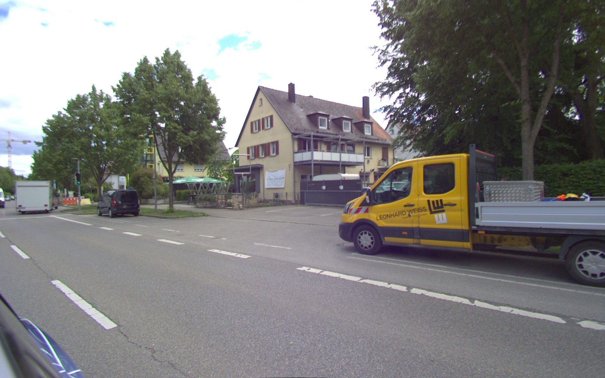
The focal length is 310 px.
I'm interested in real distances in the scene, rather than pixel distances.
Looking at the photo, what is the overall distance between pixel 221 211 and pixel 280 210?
4456 mm

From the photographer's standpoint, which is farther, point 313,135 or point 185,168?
point 185,168

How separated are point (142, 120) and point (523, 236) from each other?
55.8 ft

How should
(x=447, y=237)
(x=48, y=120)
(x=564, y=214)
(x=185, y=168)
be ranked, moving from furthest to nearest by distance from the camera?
1. (x=185, y=168)
2. (x=48, y=120)
3. (x=447, y=237)
4. (x=564, y=214)

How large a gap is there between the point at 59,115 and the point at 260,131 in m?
19.0

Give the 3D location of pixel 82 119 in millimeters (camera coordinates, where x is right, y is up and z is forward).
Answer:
(-20406, 6336, 29784)

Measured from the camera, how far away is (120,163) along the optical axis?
107ft

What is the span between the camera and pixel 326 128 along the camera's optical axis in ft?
106

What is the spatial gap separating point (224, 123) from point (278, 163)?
932cm

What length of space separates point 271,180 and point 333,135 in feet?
25.2

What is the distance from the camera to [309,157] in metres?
27.0

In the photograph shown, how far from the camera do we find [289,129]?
28.6 metres

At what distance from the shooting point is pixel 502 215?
541 cm

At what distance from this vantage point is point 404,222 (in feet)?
21.8

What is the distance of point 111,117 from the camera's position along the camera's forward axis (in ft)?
103

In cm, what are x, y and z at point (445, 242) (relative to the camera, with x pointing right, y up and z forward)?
(288, -103, 614)

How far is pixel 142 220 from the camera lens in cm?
1853

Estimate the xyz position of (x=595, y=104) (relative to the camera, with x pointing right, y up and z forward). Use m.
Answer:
(12.52, 3.42, 13.23)

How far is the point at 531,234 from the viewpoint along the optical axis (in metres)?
5.58

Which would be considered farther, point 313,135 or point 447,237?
point 313,135

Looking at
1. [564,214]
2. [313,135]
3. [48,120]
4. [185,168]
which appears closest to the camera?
[564,214]

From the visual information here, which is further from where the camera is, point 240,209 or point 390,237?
point 240,209

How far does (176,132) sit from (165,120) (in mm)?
859
